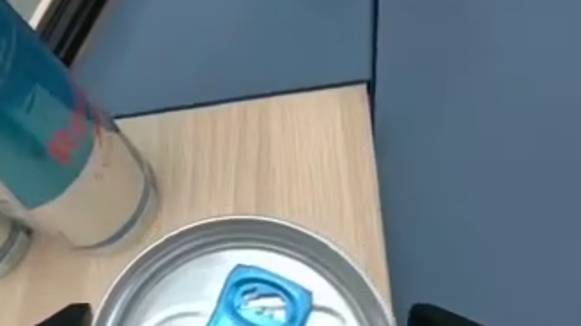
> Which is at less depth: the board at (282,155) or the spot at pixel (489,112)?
The board at (282,155)
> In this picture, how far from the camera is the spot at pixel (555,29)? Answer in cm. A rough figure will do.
31 cm
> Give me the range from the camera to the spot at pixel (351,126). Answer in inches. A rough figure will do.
10 in
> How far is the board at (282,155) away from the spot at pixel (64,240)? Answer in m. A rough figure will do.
0.10 m
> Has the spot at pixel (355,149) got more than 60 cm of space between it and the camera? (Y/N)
N
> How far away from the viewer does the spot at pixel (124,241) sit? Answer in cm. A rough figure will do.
23 cm
